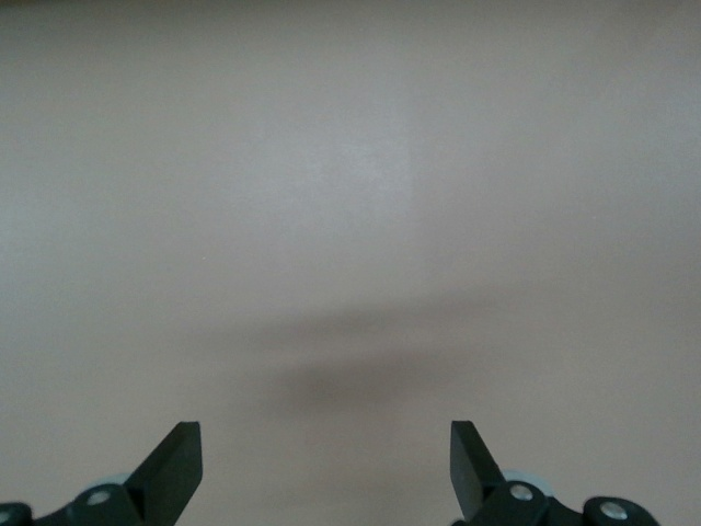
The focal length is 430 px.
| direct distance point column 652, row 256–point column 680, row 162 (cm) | 12 |
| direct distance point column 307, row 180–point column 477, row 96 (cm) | 23 |
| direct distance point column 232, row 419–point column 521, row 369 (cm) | 38 |
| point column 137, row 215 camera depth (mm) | 522 |
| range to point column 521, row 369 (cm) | 54 |
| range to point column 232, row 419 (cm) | 55 |
